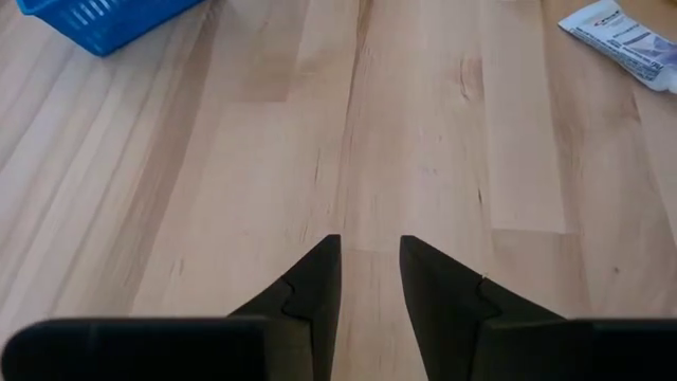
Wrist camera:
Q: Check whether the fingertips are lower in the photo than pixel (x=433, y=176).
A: Yes.
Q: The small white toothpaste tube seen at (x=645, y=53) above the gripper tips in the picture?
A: Yes.
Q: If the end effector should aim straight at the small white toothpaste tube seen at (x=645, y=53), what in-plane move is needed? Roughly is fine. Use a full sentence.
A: The end effector points straight at the small white toothpaste tube after shifting 18 centimetres right and 7 centimetres up.
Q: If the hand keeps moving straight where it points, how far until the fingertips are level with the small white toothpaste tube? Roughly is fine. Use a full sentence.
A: For the fingertips to be even with the small white toothpaste tube, the arm must advance 14 centimetres.
